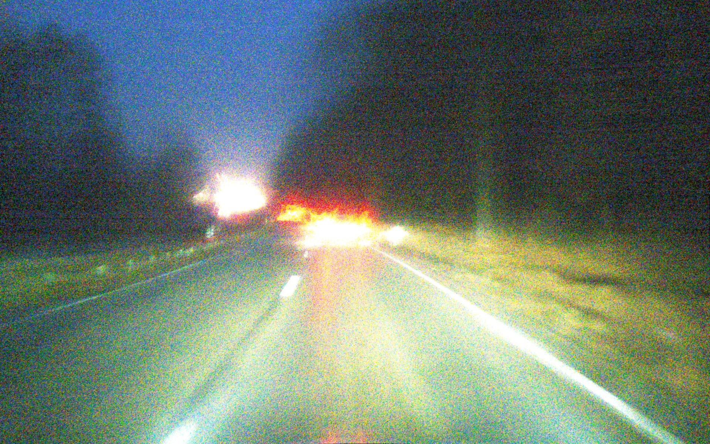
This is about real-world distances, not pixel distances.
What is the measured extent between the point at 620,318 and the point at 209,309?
6677mm

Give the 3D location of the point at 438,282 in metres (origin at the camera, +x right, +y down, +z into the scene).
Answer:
(1.94, 1.53, 14.95)

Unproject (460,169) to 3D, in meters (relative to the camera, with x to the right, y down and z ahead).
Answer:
(4.78, -2.23, 28.65)

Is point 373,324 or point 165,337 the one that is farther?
point 373,324

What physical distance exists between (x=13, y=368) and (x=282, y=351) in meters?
2.83

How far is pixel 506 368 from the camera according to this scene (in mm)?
6519

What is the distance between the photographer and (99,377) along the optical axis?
19.5ft

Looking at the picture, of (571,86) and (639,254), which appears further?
(571,86)

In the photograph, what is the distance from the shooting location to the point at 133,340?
7.75m

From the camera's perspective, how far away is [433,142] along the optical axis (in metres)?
34.4

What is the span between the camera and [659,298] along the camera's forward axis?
925cm

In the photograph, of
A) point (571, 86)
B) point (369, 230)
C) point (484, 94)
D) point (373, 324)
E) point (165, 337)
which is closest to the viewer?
point (165, 337)

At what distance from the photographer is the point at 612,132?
16.5m

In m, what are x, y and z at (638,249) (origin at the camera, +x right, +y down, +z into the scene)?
(7.31, 0.79, 15.74)

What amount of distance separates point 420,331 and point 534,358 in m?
1.84

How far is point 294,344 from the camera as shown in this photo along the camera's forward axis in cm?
769

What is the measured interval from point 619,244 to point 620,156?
2.95 m

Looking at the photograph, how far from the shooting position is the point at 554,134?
19876 millimetres

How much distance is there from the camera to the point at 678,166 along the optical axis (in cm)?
1290

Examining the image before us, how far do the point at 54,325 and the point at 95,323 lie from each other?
610 mm

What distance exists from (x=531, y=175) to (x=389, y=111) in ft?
55.2

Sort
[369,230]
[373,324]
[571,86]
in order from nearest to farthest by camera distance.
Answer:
[373,324]
[571,86]
[369,230]

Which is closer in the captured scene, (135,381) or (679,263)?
(135,381)
